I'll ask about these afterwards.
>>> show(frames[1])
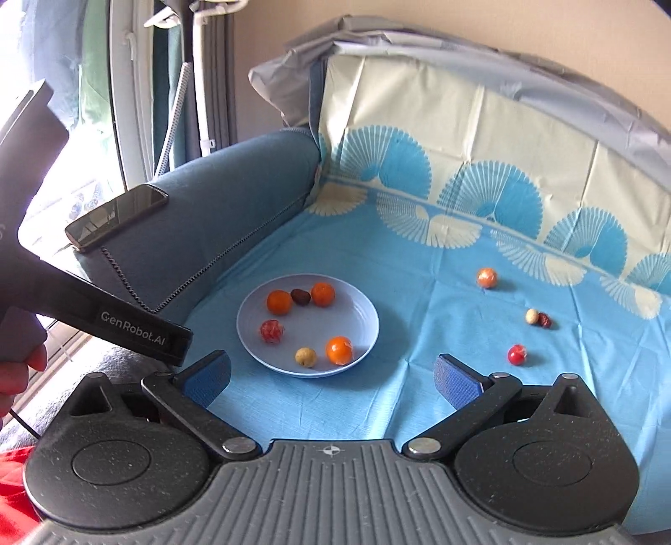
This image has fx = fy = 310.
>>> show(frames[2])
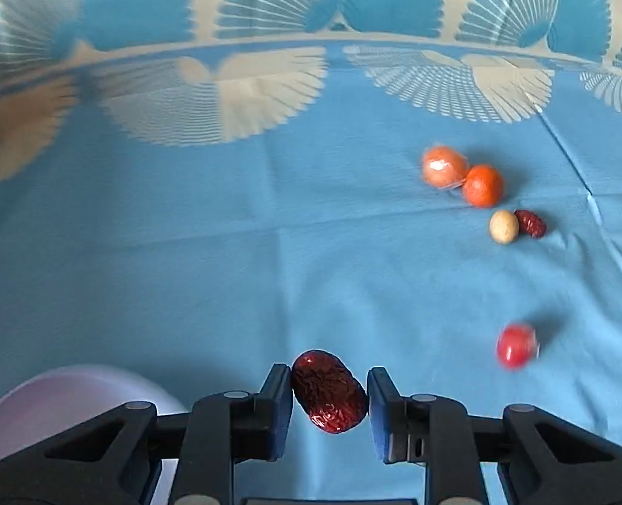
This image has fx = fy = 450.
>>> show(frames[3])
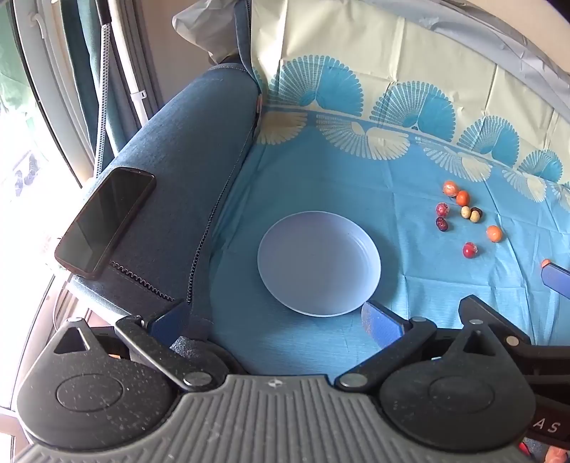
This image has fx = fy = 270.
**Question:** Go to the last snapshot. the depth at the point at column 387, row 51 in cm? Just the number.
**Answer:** 52.8

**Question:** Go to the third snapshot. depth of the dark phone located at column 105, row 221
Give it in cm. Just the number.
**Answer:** 27.3

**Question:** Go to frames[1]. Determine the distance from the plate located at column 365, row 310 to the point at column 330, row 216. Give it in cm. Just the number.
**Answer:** 33.3

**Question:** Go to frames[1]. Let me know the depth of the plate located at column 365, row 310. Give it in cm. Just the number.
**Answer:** 46.8

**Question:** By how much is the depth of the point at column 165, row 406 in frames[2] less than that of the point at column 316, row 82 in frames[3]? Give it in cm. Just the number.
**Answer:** 36.1

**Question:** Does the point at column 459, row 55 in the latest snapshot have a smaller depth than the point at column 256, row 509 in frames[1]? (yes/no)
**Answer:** no

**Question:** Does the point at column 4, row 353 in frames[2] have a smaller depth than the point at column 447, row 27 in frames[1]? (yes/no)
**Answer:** yes

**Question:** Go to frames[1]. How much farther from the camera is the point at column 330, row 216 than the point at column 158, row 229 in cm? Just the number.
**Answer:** 33.9

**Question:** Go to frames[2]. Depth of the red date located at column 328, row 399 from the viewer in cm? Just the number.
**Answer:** 13.2

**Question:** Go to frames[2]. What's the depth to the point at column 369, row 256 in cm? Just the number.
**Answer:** 35.7

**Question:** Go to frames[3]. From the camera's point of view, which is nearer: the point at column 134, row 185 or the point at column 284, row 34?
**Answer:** point at column 134, row 185

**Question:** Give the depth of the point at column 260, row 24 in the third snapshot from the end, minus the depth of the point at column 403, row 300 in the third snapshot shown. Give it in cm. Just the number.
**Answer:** 41.3

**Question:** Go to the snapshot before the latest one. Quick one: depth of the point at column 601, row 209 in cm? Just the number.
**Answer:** 38.7

